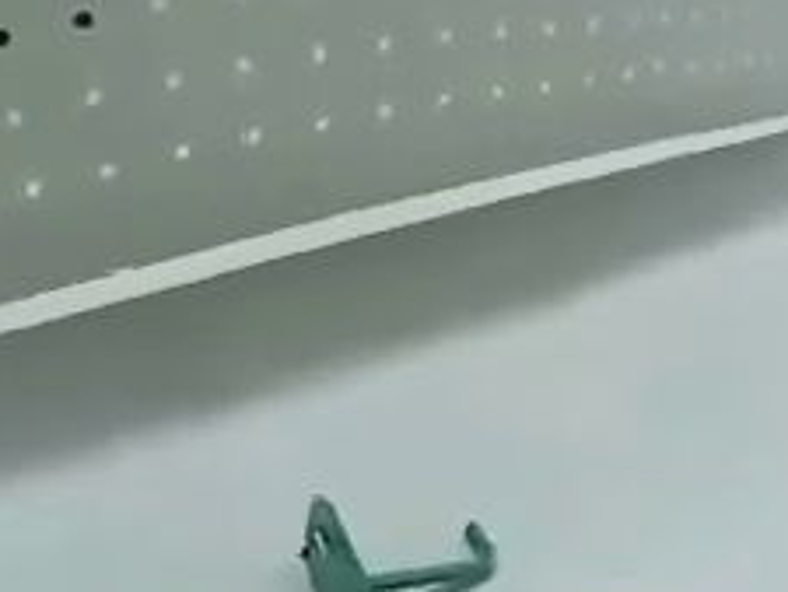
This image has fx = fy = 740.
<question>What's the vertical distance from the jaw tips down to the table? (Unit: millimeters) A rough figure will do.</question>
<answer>About 35 mm.</answer>
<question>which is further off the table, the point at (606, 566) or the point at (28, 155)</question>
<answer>The point at (28, 155).</answer>
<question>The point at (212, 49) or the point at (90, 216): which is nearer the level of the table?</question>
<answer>The point at (90, 216).</answer>
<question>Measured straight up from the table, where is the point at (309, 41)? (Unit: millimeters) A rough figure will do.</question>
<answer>About 80 mm.</answer>
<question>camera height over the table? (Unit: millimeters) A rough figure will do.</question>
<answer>About 146 mm.</answer>
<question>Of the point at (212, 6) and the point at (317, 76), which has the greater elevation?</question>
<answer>The point at (212, 6).</answer>
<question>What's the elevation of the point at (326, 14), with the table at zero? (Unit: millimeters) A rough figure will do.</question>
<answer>About 89 mm.</answer>
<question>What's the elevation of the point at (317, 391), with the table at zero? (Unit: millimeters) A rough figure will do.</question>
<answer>About 0 mm.</answer>
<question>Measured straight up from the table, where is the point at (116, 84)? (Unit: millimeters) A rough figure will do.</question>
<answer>About 78 mm.</answer>
